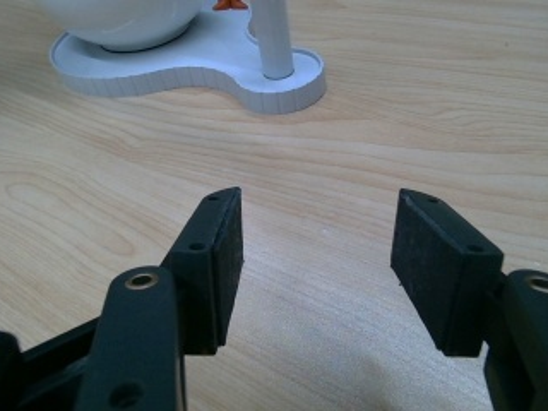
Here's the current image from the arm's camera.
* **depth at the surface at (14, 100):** 29 cm
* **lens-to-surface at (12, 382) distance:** 6 cm
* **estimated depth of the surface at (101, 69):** 27 cm
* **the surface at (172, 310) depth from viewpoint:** 6 cm
